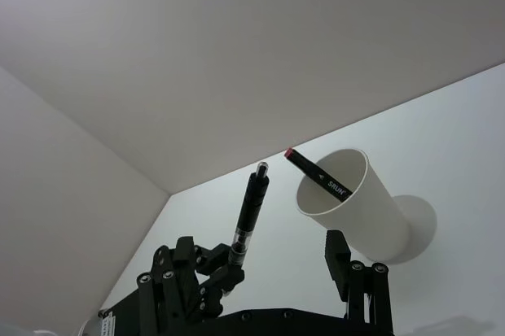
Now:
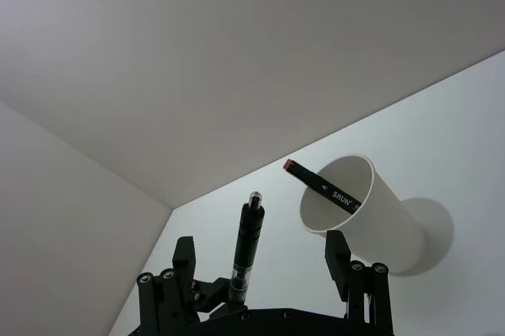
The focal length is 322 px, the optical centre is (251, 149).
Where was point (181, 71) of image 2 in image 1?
[191, 60]
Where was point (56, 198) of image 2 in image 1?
[58, 175]
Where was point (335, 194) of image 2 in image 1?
[331, 183]
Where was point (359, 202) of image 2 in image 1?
[351, 192]
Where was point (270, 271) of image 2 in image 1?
[262, 256]
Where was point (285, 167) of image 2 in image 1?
[286, 155]
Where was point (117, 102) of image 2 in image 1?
[126, 86]
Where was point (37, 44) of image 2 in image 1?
[54, 23]
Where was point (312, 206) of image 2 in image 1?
[308, 192]
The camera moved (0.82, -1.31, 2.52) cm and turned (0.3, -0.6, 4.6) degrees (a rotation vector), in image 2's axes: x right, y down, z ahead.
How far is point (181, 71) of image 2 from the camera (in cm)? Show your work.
Same point in image 1: (191, 60)
Lens distortion: small
Without the rotation = (191, 60) rotated by (-0.3, 0.6, -4.6) degrees = (188, 67)
Shift in x = 188 - 181 = 7 px, too small to triangulate
Depth ~ 58.9 cm
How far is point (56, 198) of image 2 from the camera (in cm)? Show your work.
Same point in image 1: (58, 175)
Lens distortion: small
Without the rotation = (58, 175) rotated by (-0.3, 0.6, -4.6) degrees = (65, 192)
Shift in x = 65 - 56 = 9 px, too small to triangulate
Depth ~ 82.5 cm
